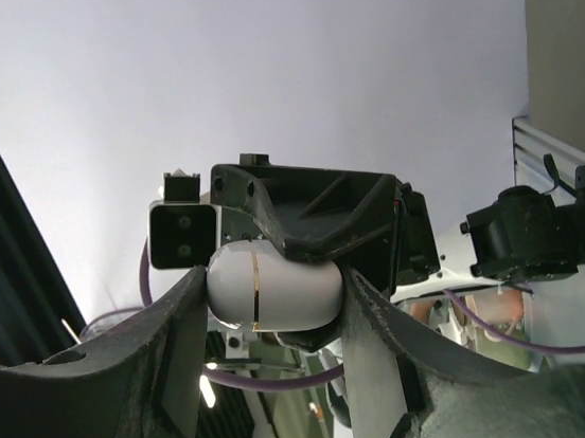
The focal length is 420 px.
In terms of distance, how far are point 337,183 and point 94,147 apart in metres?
0.69

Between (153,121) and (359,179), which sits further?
(153,121)

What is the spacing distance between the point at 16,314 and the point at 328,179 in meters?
0.75

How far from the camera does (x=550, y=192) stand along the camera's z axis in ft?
1.89

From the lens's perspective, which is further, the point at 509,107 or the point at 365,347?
the point at 509,107

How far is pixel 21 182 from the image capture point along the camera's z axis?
803mm

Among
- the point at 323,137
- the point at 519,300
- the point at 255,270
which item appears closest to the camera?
the point at 255,270

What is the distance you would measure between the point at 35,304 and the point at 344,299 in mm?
819

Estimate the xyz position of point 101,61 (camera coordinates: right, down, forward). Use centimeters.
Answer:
(-32.2, -26.5, 68.8)

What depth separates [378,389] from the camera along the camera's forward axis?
85mm

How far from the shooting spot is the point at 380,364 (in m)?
0.08

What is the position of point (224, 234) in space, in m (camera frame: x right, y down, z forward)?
(-0.042, 0.009, 0.253)

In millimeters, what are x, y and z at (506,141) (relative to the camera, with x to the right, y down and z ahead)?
(350, -128, 678)

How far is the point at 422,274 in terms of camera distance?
0.33m

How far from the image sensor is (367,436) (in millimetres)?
95

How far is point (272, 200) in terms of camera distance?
0.630 feet

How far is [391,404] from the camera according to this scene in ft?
0.24

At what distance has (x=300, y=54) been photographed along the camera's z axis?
2.148ft

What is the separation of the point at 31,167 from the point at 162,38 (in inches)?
14.65

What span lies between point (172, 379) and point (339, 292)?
0.06 metres

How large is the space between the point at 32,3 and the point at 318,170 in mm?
710

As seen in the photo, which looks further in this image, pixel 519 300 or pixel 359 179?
pixel 519 300

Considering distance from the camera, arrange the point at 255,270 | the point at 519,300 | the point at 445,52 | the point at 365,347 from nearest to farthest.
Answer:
the point at 365,347
the point at 255,270
the point at 445,52
the point at 519,300
